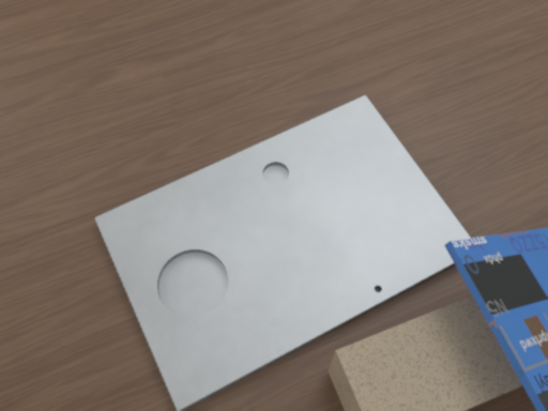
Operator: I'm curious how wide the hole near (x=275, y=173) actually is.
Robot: ~0.7 inches
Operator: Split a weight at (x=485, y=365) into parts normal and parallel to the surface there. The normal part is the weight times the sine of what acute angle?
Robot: ~90 degrees
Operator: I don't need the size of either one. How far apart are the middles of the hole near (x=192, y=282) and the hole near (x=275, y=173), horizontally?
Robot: ~3.5 inches
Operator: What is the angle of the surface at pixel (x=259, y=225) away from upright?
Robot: ~90 degrees
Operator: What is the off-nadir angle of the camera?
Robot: ~26 degrees
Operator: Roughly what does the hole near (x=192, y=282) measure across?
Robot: ~1.6 inches
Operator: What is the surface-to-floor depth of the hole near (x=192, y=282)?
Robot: ~0.2 inches
